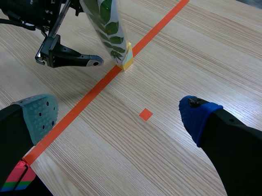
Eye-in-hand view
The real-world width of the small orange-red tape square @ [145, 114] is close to 2 cm.
